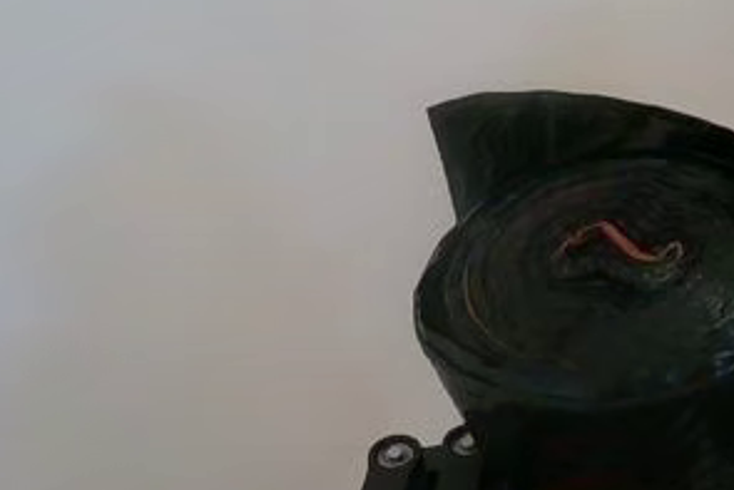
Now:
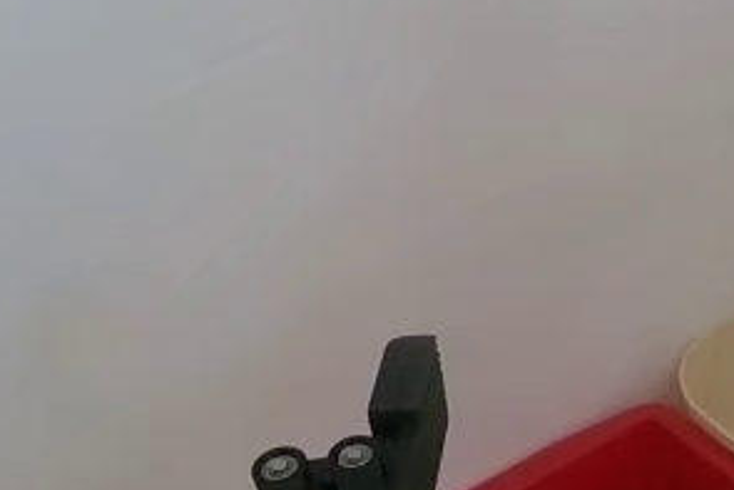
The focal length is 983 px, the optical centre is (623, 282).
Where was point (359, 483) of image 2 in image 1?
on the gripper
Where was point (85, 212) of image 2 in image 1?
out of view
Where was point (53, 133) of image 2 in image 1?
out of view
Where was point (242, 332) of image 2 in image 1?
out of view
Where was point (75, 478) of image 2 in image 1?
out of view
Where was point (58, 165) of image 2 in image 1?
out of view
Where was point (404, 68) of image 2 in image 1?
out of view
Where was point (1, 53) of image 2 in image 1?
out of view
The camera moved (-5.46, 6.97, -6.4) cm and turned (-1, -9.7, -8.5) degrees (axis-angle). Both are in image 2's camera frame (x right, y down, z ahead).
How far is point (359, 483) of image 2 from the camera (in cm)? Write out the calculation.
Same point in image 1: it moves with the camera, so can't triangulate
Depth ≈ 14.7 cm
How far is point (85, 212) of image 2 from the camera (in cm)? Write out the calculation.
Same point in image 1: out of view, so can't triangulate
Depth ≈ 28.5 cm
